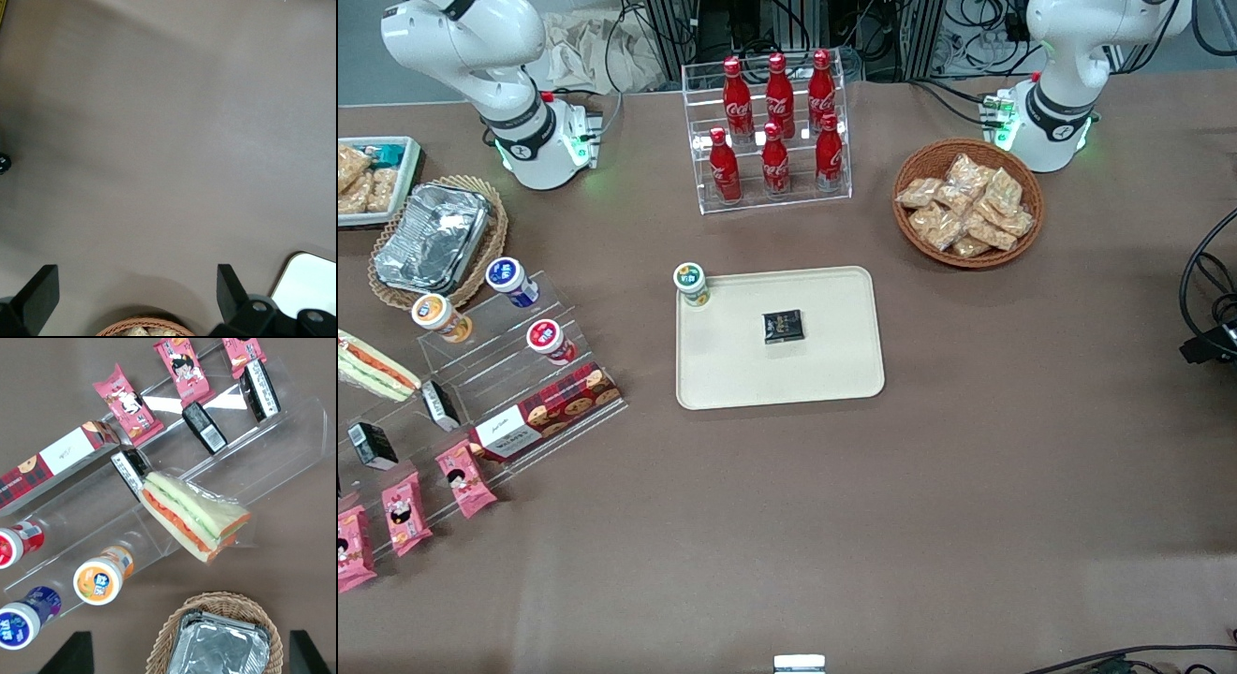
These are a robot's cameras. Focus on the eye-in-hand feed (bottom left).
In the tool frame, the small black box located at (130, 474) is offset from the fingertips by 109 mm left, 74 mm up and 321 mm forward.
